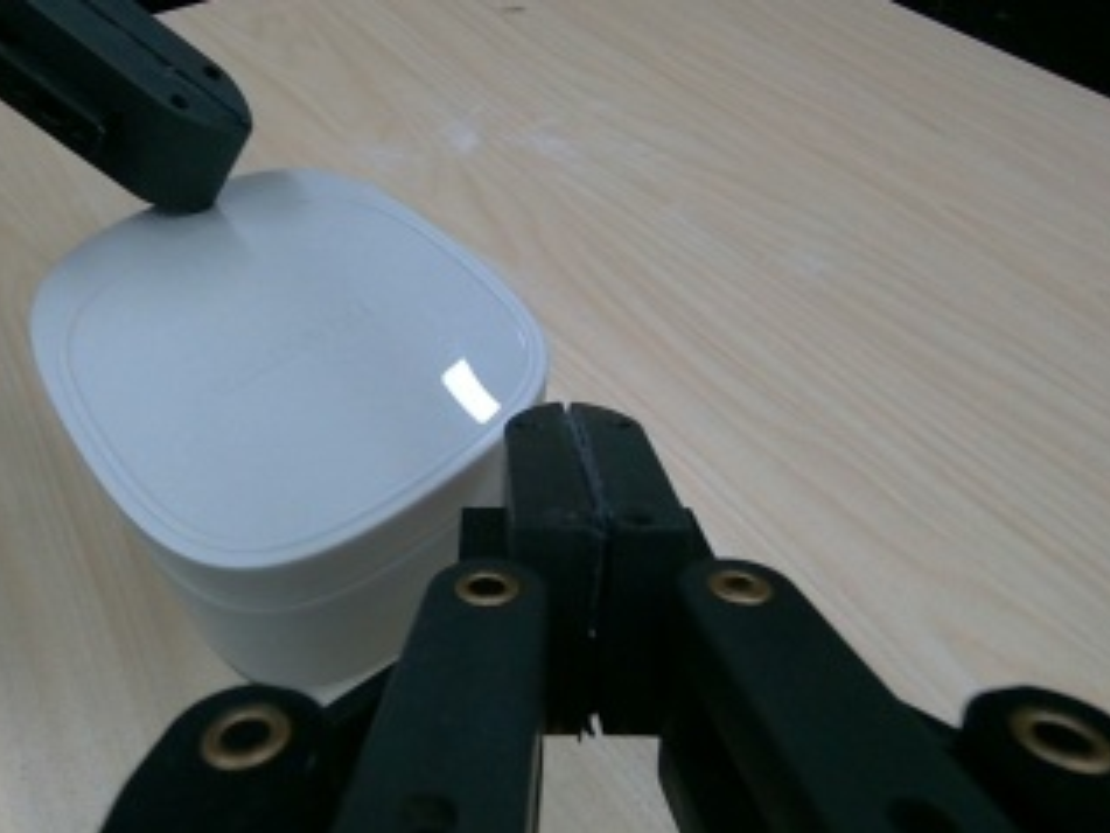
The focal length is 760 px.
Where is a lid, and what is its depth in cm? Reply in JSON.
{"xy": [292, 358], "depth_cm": 12.3}
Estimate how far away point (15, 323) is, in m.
0.285
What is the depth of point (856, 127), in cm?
39.0
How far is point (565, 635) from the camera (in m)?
0.079
